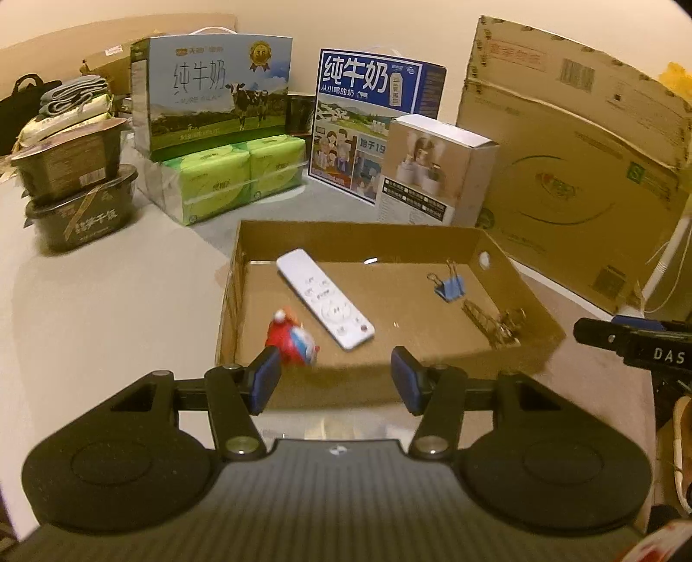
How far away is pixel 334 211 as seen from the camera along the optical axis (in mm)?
550

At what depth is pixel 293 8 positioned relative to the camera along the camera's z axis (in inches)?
44.52

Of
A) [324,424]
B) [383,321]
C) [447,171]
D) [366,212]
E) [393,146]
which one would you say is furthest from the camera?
[366,212]

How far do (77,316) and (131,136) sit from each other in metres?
0.377

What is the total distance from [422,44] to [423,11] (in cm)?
14.2

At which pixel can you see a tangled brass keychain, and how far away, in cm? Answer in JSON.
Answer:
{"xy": [497, 322], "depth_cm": 34.7}

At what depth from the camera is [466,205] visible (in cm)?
43.4

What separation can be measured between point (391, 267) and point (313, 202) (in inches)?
8.49

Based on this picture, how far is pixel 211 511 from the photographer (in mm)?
40

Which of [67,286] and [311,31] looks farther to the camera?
[311,31]

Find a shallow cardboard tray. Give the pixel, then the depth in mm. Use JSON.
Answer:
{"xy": [358, 233], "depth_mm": 402}

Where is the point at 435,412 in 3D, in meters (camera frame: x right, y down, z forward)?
(0.025, 0.035, 0.074)

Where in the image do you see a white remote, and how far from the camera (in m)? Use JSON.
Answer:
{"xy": [325, 298], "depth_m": 0.346}

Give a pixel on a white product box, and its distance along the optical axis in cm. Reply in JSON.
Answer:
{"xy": [432, 169], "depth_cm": 40.2}

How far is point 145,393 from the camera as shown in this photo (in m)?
0.078

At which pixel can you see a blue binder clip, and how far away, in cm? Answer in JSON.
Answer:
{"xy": [450, 287], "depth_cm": 39.1}

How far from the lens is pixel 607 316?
1.326 ft

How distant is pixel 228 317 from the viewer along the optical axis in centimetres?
25.4

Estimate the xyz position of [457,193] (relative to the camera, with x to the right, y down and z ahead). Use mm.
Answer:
(157, -105, 394)

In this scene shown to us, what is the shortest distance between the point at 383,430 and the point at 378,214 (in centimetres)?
34.2

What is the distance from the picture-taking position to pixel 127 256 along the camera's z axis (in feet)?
1.257

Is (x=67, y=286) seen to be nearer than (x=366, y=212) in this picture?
Yes
